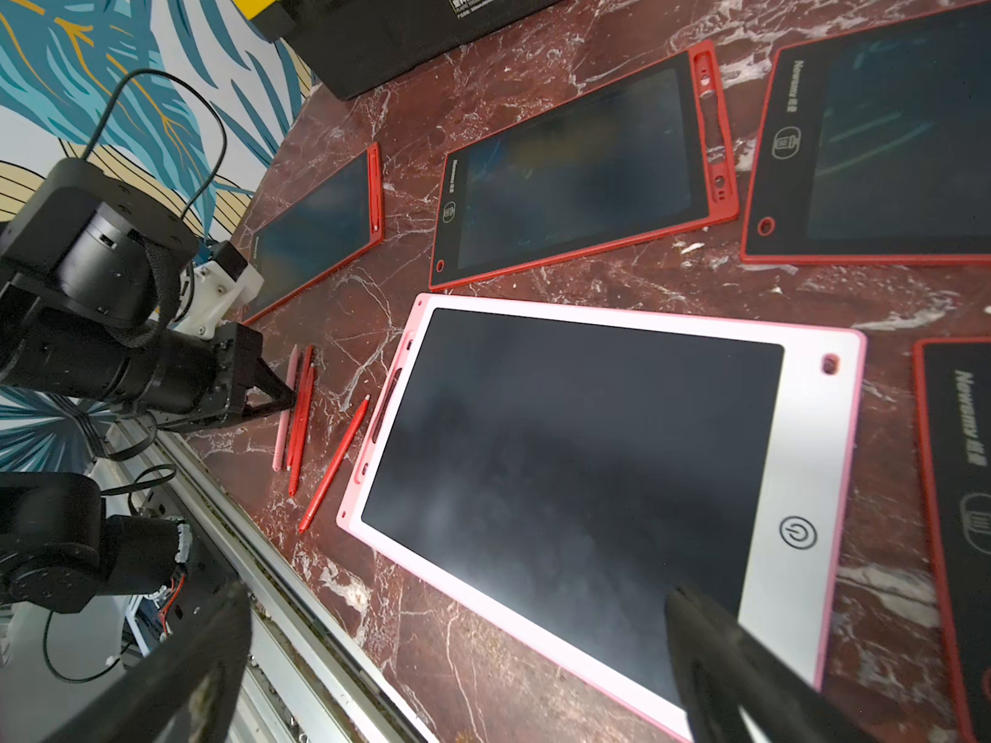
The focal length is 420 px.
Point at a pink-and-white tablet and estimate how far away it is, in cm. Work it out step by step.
Pixel: (595, 457)
Edges: (351, 479), (838, 543)
Apparent size = sqrt((838 - 351)^2 + (543 - 479)^2) = 491 px
Real size: about 29.0 cm
Depth = focal length * real size / apparent size = 420 * 29.0 / 491 = 24.8 cm
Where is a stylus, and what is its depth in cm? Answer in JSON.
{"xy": [360, 416], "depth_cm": 35.2}
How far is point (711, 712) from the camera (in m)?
0.081
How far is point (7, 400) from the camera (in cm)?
52.4
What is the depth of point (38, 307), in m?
0.224
